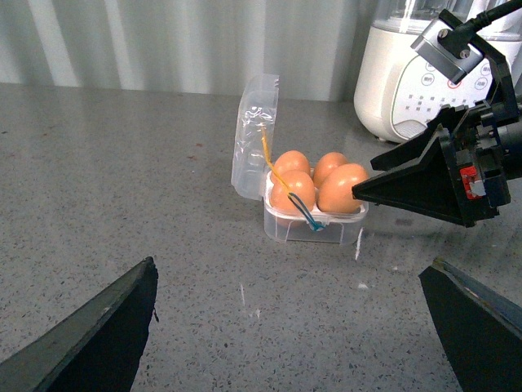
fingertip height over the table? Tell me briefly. The fingertips are 12.7 centimetres off the table.
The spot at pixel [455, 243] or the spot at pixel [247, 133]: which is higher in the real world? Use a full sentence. Of the spot at pixel [455, 243] and the spot at pixel [247, 133], the spot at pixel [247, 133] is higher.
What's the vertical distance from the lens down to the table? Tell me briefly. The lens's height over the table is 20.0 centimetres.
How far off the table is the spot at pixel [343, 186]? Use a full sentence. Relative to the table, the height of the spot at pixel [343, 186] is 5.5 centimetres.
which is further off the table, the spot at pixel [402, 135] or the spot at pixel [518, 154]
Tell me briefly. The one that's higher is the spot at pixel [518, 154].
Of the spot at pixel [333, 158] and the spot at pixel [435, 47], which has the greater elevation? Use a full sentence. Of the spot at pixel [333, 158] and the spot at pixel [435, 47], the spot at pixel [435, 47] is higher.
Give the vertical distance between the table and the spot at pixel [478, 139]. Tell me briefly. The spot at pixel [478, 139] is 12.7 centimetres above the table.
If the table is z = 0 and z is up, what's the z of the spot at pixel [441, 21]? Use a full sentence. Measured up from the table, the spot at pixel [441, 21] is at 19.1 centimetres.
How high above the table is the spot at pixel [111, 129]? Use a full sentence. Measured up from the table, the spot at pixel [111, 129] is at 0.0 centimetres.
